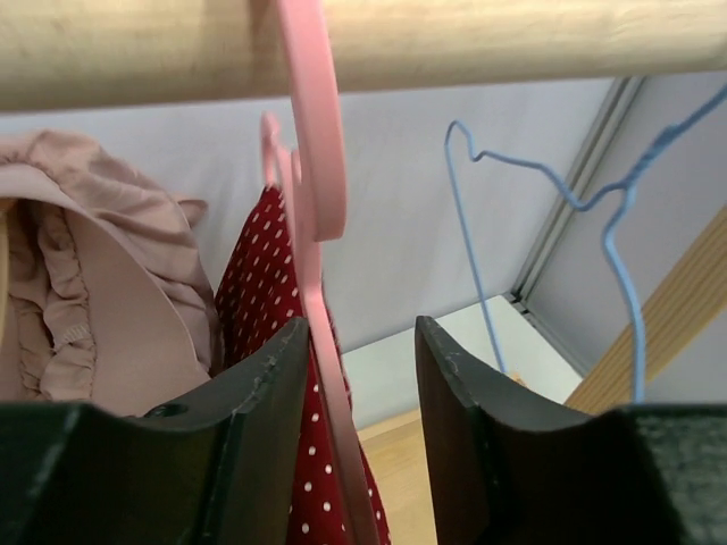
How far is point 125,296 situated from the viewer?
0.19 meters

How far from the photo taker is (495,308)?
2.763 feet

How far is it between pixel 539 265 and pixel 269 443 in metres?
0.83

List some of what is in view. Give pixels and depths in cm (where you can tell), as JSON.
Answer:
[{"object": "round wooden rail", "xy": [454, 45], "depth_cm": 11.0}, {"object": "dusty-pink garment", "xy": [102, 284], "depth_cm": 18.5}, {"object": "pink plastic hanger", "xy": [320, 136]}]

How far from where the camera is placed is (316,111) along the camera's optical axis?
8.7 centimetres

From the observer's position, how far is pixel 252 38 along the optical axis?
3.65 inches

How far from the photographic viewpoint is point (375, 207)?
1.773 ft

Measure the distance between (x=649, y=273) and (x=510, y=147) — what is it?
30.0 centimetres

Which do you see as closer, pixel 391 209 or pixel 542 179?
pixel 391 209

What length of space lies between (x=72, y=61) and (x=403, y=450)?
0.61m

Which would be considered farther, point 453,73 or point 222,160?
point 222,160

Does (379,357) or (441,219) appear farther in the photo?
(379,357)

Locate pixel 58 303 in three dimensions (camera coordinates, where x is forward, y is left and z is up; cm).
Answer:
(18.4, 12.8, -1.4)

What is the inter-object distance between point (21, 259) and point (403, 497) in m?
0.52

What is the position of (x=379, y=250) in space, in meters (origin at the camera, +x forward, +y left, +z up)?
(0.600, -0.021, 0.028)

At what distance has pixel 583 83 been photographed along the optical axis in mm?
588

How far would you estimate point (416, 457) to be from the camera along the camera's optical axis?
60.2 centimetres

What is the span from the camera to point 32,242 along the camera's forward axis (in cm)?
17.8
